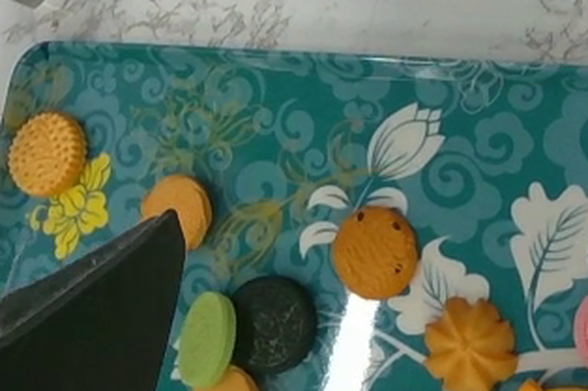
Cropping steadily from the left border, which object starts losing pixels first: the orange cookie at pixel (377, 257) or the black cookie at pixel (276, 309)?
the black cookie
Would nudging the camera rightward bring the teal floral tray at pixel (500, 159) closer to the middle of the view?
yes
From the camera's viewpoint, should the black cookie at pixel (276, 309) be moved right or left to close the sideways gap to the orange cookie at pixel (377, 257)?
right
